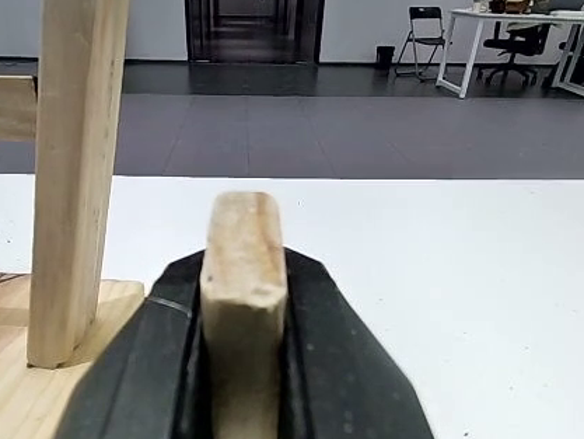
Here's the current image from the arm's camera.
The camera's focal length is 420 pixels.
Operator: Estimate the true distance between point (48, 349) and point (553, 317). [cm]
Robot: 26.8 cm
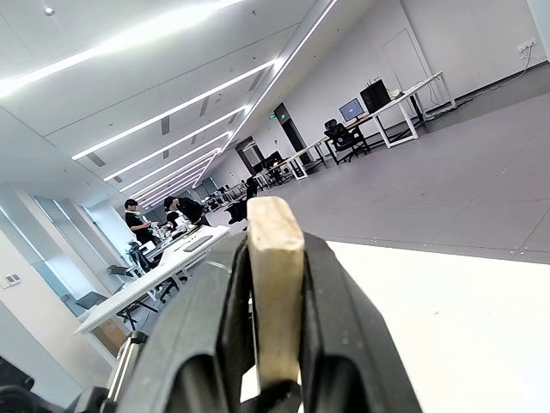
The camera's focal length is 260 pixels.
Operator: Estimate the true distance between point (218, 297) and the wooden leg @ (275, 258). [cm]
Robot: 1.7 cm
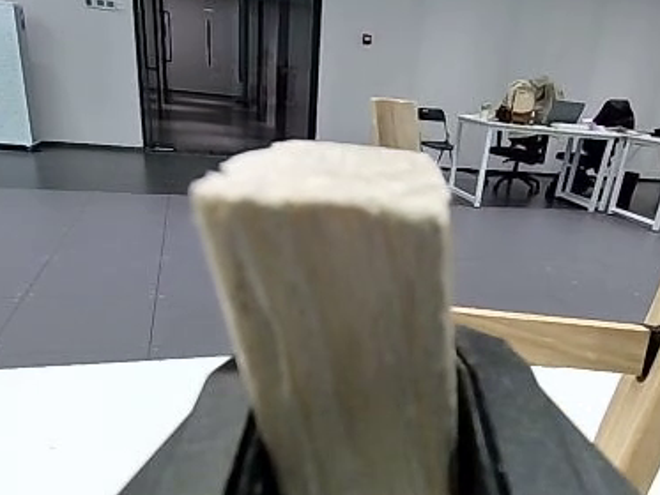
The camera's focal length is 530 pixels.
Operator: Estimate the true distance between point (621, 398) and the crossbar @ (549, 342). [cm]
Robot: 3.9 cm
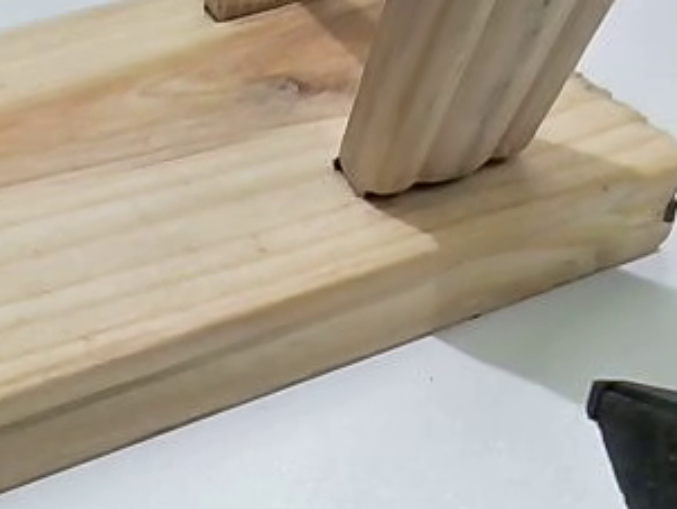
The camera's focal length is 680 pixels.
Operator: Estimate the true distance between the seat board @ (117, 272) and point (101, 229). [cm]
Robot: 1.4 cm
